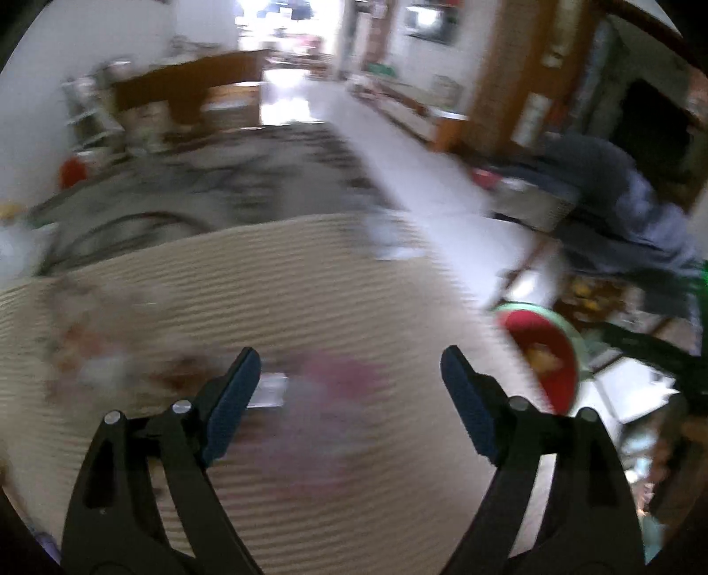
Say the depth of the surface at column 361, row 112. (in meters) Roughly 2.817 meters.
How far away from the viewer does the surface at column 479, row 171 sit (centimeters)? Maybe 197.3 centimeters.
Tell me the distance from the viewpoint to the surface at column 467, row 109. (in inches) About 83.2 inches.
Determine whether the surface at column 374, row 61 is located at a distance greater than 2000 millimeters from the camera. yes
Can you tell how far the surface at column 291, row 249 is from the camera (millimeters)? Maybe 324 millimeters.
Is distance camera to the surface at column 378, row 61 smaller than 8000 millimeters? yes
